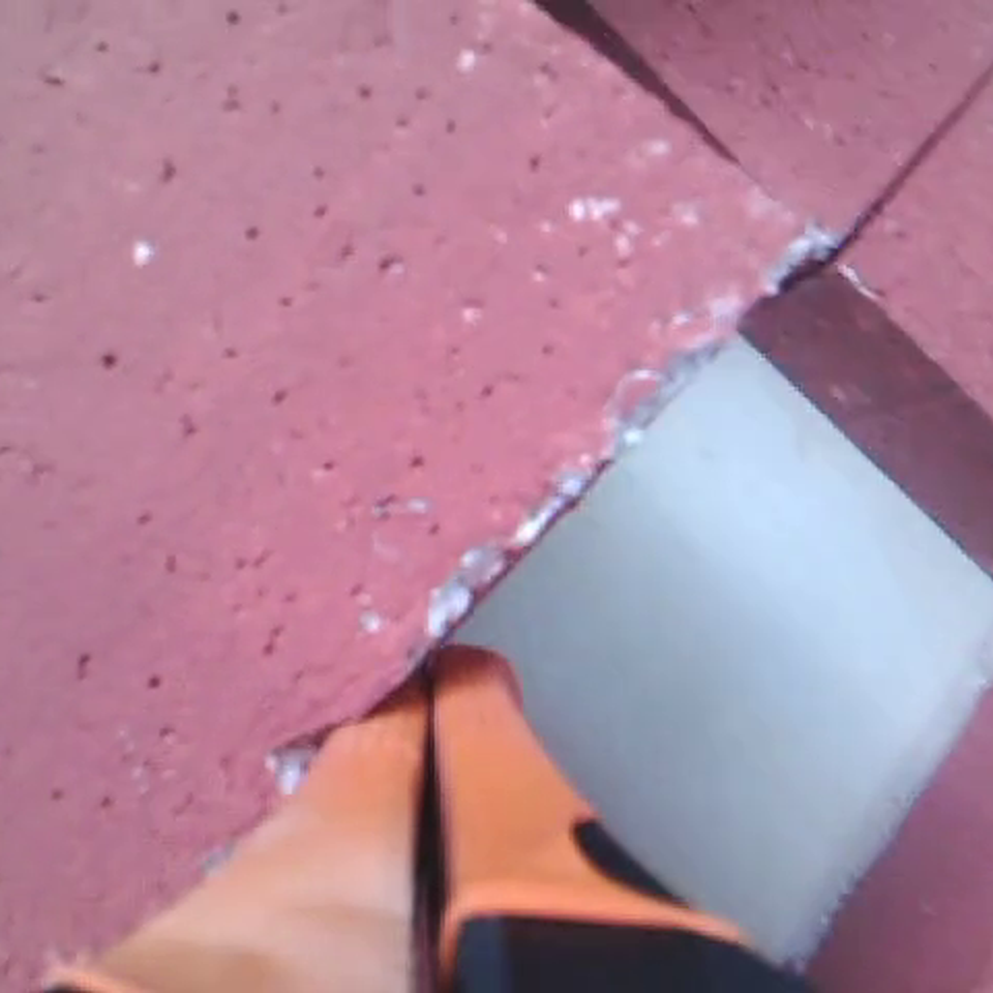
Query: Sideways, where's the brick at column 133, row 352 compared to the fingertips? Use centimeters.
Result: 3.1 to the left
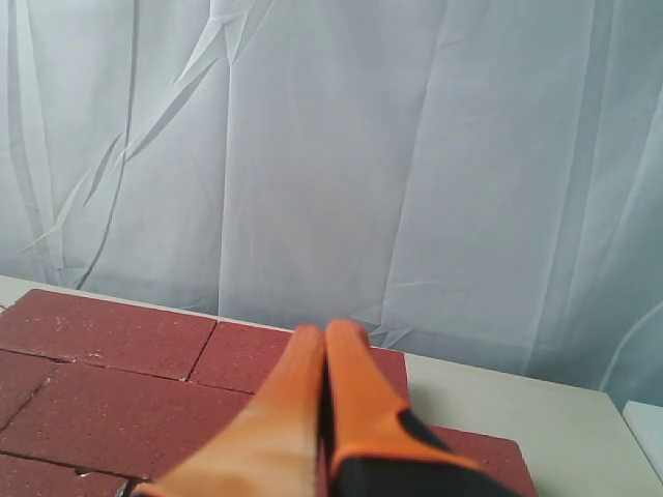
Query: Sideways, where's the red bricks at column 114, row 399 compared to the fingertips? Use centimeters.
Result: 20.4 to the left
